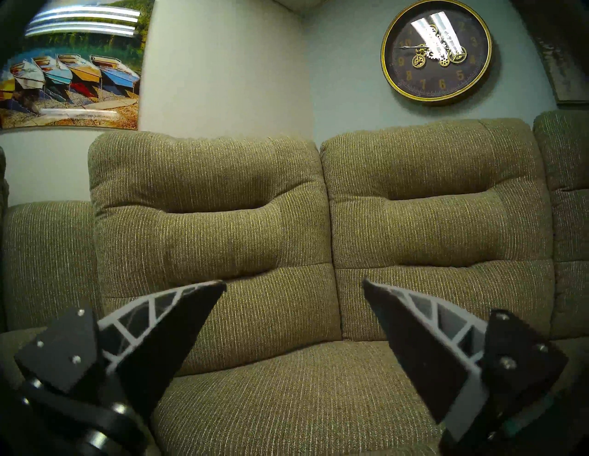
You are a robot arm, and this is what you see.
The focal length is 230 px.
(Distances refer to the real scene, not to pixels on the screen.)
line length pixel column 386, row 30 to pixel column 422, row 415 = 160.2 centimetres
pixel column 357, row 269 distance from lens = 63.0 centimetres
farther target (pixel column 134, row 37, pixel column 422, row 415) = Pixel column 134, row 37
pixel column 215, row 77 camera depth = 112.2 centimetres
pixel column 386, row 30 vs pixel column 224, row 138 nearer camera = Pixel column 224, row 138
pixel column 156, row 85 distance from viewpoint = 92.7 centimetres
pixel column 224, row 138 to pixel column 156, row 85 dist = 61.6 centimetres
